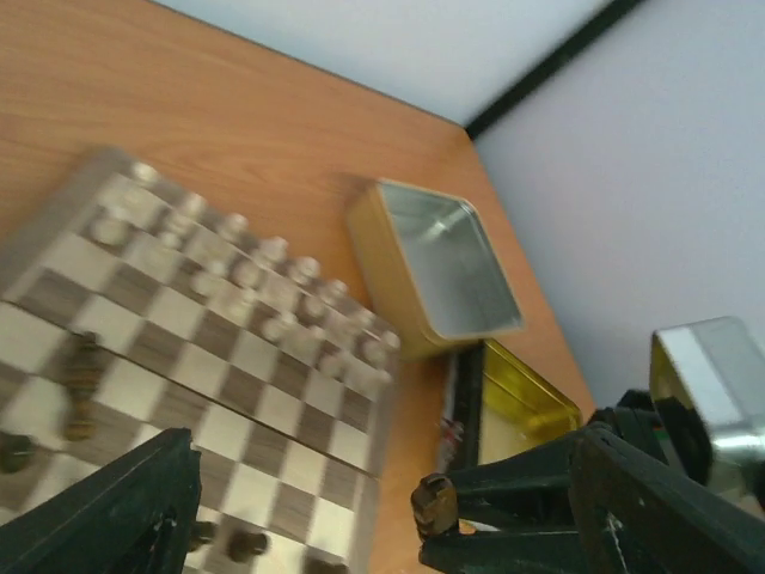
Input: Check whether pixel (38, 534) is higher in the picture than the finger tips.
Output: no
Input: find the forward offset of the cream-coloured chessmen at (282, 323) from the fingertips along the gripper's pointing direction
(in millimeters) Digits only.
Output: 226
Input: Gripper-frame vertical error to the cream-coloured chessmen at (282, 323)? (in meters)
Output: down by 0.094
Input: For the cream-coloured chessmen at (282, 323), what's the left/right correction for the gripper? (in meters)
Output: left by 0.074
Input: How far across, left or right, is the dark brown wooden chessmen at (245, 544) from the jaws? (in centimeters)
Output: left by 7.6
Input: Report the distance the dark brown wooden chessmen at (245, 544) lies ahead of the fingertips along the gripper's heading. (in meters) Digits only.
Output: 0.102
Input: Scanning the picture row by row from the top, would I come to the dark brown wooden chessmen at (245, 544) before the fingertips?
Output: no
